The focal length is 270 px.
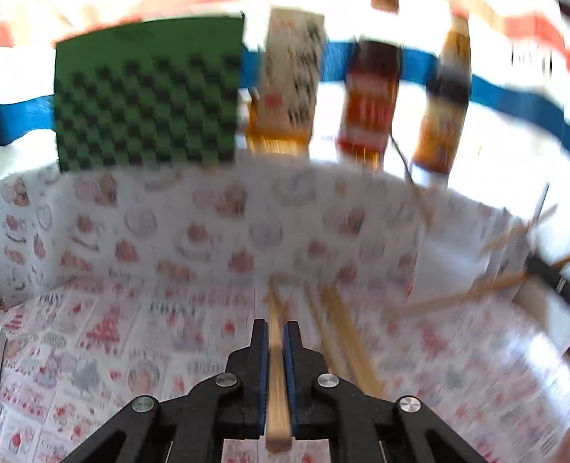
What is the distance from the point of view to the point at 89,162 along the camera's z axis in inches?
7.38

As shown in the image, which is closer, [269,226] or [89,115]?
[89,115]

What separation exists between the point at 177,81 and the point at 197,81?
15 millimetres

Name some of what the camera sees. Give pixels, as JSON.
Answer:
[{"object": "wooden chopstick", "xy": [277, 387]}]

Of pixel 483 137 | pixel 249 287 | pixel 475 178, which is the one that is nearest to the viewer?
pixel 249 287

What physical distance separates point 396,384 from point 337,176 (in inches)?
8.28

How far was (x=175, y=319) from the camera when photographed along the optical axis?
0.240m

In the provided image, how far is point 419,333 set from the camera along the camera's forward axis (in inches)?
10.45

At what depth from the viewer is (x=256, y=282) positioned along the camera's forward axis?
12.23 inches

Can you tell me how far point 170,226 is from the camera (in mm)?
257

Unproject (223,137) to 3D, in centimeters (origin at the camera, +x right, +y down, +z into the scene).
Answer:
(-4.9, -7.8, 20.5)

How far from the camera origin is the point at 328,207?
0.915 ft

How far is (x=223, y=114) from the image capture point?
195 millimetres

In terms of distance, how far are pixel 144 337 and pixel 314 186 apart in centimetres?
22.1

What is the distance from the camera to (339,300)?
0.999ft

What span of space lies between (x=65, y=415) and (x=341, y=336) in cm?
26.9

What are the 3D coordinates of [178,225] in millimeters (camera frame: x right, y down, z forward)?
(-108, -8, 259)

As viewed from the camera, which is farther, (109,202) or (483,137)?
(483,137)
